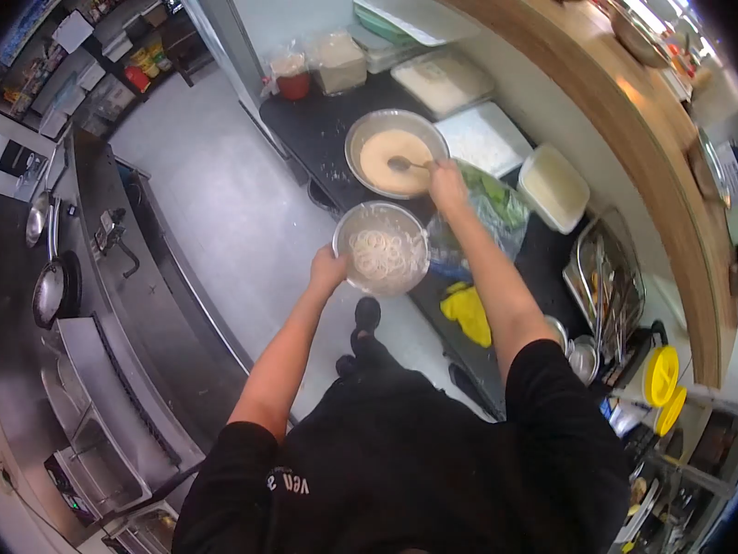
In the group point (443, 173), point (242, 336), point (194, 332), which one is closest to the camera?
point (443, 173)

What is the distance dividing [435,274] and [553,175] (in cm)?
45.1

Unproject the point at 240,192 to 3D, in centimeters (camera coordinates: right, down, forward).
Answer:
(-70.0, -47.1, 140.4)

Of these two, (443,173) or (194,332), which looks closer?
(443,173)

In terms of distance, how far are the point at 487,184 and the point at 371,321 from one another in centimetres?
85.8

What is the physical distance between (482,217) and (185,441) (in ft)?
3.06

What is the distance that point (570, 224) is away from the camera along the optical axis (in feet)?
1.98

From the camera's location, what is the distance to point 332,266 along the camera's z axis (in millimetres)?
494

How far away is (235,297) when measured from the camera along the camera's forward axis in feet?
4.30

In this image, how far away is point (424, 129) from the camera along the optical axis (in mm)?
607

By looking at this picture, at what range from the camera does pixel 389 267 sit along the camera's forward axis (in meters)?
0.61

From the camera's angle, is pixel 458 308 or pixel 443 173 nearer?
pixel 443 173

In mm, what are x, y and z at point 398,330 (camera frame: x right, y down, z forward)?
(164, 292, 1531)

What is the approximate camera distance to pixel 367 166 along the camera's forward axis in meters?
0.63

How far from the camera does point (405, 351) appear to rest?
1489mm

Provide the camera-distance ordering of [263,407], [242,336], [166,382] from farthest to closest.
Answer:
1. [242,336]
2. [166,382]
3. [263,407]

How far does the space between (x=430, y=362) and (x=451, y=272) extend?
90.5 centimetres

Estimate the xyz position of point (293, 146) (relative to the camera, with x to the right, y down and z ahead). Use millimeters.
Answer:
(-196, -345, 674)

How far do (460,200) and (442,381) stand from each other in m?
1.05

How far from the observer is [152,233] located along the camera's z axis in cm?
112.0

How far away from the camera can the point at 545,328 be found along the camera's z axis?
0.32m

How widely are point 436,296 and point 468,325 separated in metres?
0.10

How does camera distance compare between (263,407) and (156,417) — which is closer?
(263,407)
